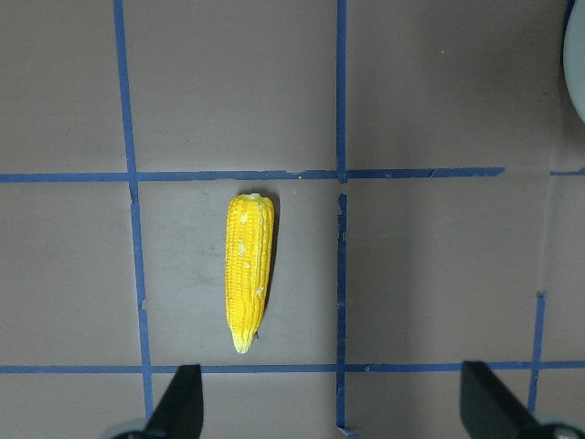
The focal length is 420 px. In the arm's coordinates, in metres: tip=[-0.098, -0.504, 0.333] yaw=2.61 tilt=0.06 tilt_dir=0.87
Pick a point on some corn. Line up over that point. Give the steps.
Corn: pixel (250, 212)
Where the gripper would land: (308, 222)
Gap right in the picture: about -0.063 m
Gap up in the picture: about 0.018 m
Picture right, in the arm's axes = (cos(yaw), sin(yaw)) = (cos(2.61), sin(2.61)) = (-0.862, 0.507)
Picture up, in the arm's axes = (-sin(yaw), cos(yaw)) = (-0.507, -0.862)
Move = gap right * picture right + gap up * picture up = -0.063 * (-0.862, 0.507) + 0.018 * (-0.507, -0.862) = (0.045, -0.047) m
Target = tip + move = (-0.098, -0.504) + (0.045, -0.047) = (-0.053, -0.551) m
Length of the move = sqrt(0.045^2 + (-0.047)^2) = 0.065 m
Lined up before moving (within 0.02 m)? 0.065 >= 0.02, so no
